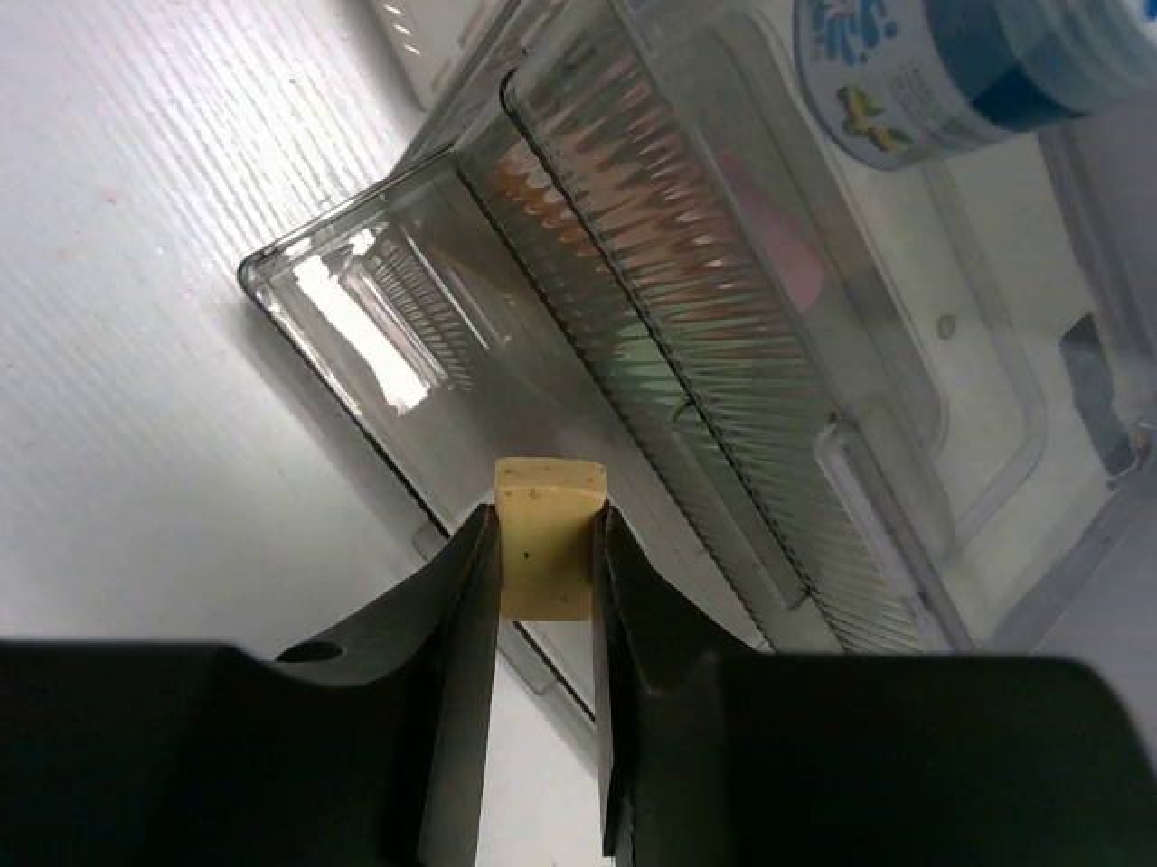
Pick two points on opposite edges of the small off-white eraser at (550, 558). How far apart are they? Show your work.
Real span ≈ 3.5 cm
Edge pixels: (550, 459), (550, 620)
Span in pixels = 620 - 459 = 161 px
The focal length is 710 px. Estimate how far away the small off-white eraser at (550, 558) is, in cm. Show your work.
Depth = focal length · real span / span in pixels = 710 · 3.5 / 161 = 15.4 cm
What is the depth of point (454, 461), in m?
0.263
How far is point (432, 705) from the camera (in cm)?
7.9
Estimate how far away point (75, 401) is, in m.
0.214
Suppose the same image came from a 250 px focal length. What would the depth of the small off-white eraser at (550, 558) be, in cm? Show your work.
Depth = focal length · real span / span in pixels = 250 · 3.5 / 161 = 5.4 cm
